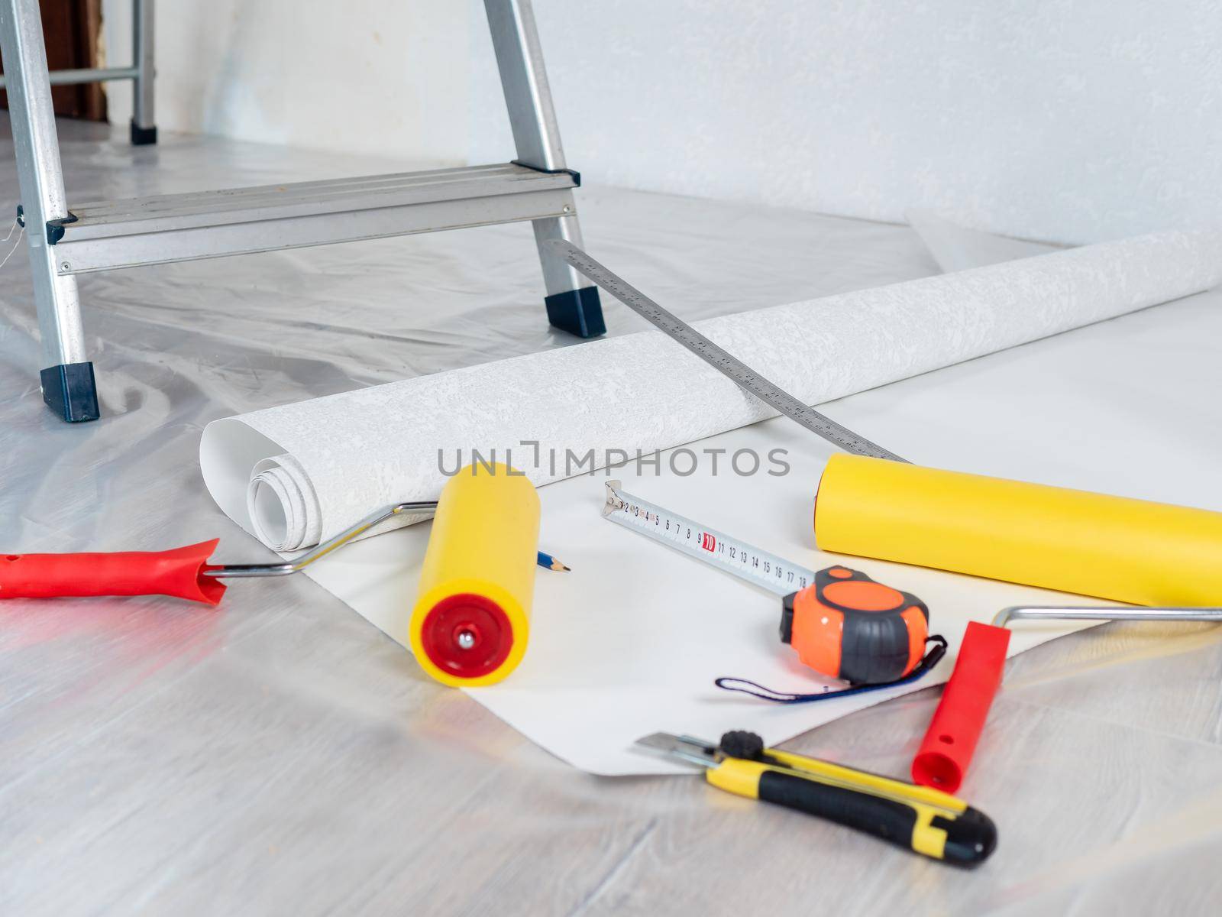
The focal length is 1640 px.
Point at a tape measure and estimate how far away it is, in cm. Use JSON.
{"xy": [810, 603], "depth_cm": 80.8}
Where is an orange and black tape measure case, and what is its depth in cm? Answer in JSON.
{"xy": [855, 627], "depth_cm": 78.6}
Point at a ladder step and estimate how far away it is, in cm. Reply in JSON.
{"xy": [305, 214], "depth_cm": 120.4}
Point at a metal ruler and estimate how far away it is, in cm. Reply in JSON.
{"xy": [719, 356], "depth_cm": 113.3}
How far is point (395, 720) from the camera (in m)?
0.79
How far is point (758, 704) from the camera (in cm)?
79.9
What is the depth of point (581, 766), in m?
0.75
